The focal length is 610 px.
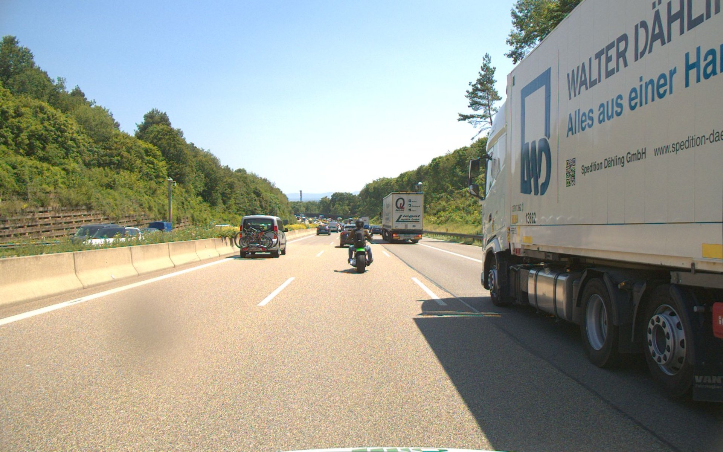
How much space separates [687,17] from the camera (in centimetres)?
492

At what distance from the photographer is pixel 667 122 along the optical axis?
17.1 ft

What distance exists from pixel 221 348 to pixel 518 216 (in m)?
5.26

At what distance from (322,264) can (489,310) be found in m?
12.3

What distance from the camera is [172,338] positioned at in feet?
25.8

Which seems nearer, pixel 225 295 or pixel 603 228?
pixel 603 228

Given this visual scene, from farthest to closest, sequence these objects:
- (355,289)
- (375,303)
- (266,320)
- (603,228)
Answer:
(355,289) → (375,303) → (266,320) → (603,228)

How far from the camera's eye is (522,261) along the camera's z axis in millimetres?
10441

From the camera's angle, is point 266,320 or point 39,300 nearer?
point 266,320

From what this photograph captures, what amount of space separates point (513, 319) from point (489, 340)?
6.52 feet

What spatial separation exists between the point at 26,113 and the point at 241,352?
68.8 metres

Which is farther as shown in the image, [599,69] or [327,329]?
[327,329]

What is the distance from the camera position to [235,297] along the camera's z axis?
485 inches

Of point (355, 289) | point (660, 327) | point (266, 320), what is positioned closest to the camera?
point (660, 327)

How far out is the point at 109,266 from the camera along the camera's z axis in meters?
15.6

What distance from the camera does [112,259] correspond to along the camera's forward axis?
1578cm

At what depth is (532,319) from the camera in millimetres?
9661

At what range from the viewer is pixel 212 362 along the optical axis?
6512mm

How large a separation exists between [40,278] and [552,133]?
10.0 meters

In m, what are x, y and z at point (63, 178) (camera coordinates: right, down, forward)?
(-31.92, -4.36, 63.92)

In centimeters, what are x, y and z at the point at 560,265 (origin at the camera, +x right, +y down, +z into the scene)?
(303, 65, 957)

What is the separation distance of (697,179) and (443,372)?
2910mm

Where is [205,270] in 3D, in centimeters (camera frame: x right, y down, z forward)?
(-514, 146, 1935)
